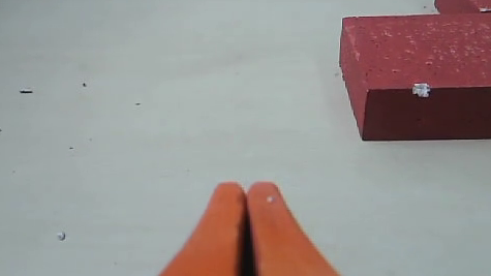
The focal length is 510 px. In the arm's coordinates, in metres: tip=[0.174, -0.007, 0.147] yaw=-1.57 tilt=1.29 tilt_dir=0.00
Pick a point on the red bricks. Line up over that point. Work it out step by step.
Red bricks: at (448, 53)
Going straight down, the gripper lands: below the picture
Gap right in the picture ~ 0.166 m
Gap up in the picture ~ 0.267 m
Picture right, in the arm's axes = (cos(yaw), sin(yaw)) = (cos(-1.57), sin(-1.57)) = (0.001, -1.000)
Picture up, in the arm's axes = (-sin(yaw), cos(yaw)) = (1.000, 0.001)
Move = gap right * picture right + gap up * picture up = 0.166 * (0.001, -1.000) + 0.267 * (1.000, 0.001) = (0.267, -0.166) m
Goal = tip + move = (0.174, -0.007) + (0.267, -0.166) = (0.441, -0.173) m
Distance to move = sqrt(0.267**2 + (-0.166)**2) = 0.314 m
Lined up to begin with (within 0.02 m)? 0.314 >= 0.02, so no
